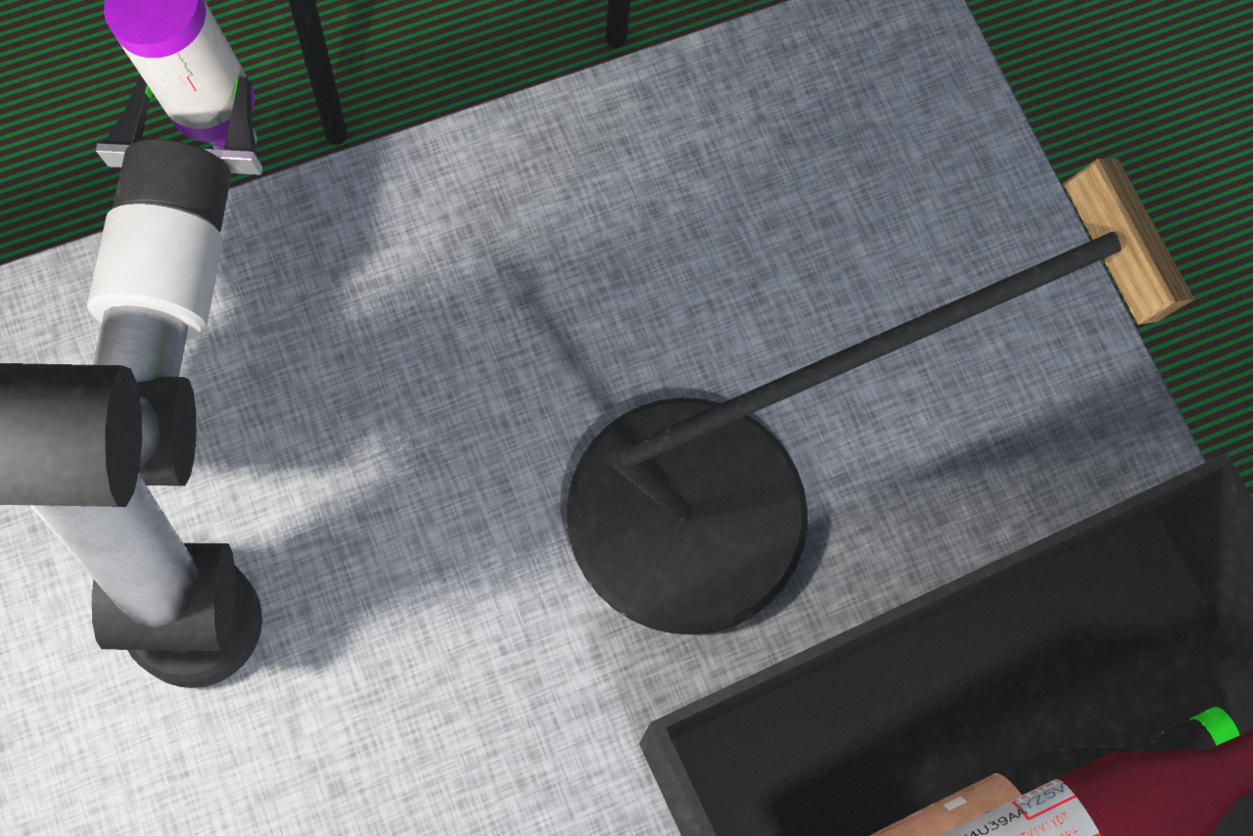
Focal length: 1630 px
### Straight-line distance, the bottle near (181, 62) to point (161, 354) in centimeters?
17.7 cm

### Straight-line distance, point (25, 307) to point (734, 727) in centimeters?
56.8 cm

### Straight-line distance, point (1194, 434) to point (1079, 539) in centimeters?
101.0 cm

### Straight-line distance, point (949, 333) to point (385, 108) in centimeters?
108.8 cm

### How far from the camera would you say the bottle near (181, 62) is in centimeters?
97.6 cm

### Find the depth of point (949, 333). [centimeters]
116.3 cm

